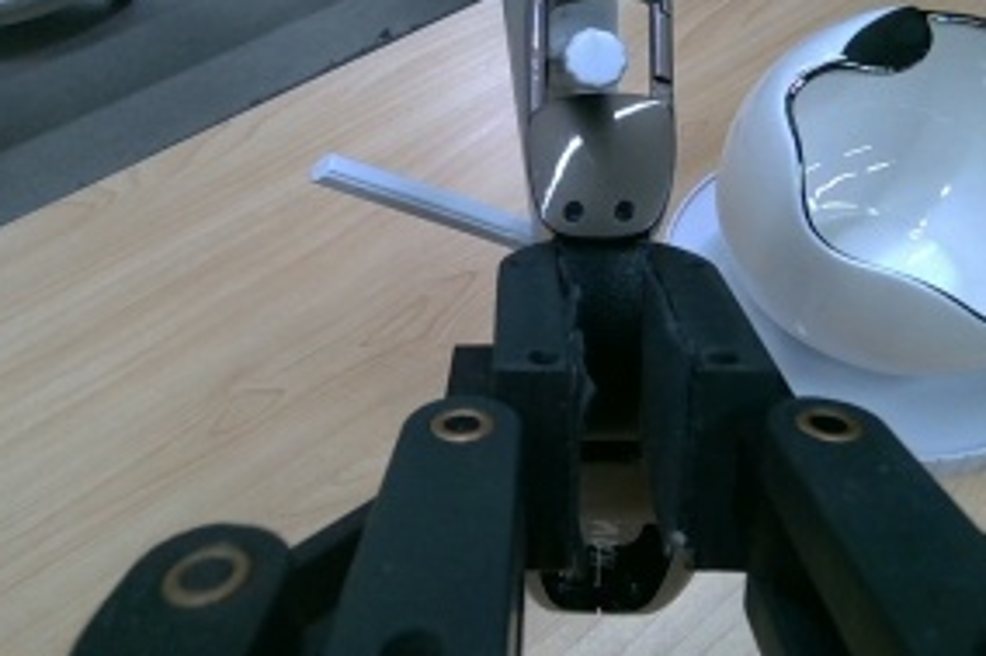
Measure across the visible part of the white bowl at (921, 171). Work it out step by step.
Actual size ≈ 12.1 cm
Edges: (910, 373), (928, 13)
Size in pixels = √((928 - 910)² + (373 - 13)²) = 360 px
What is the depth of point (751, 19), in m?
0.47
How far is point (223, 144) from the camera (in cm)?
42.0
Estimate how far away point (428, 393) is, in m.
0.31
